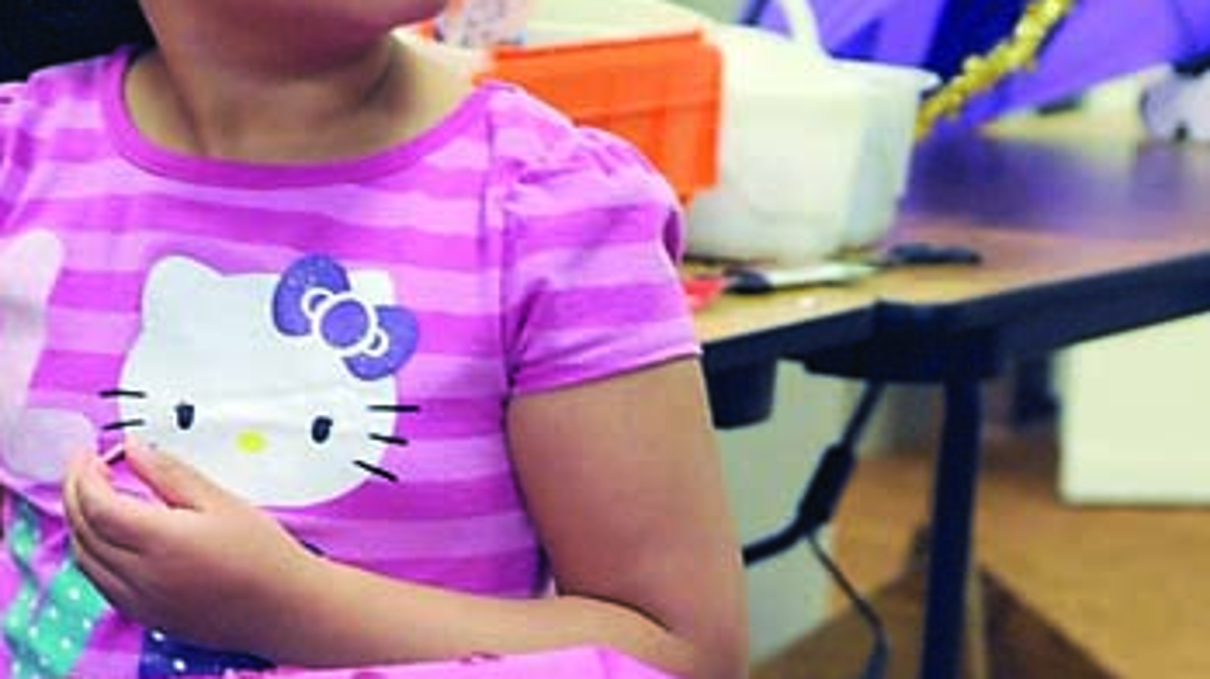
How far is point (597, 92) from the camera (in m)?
2.66
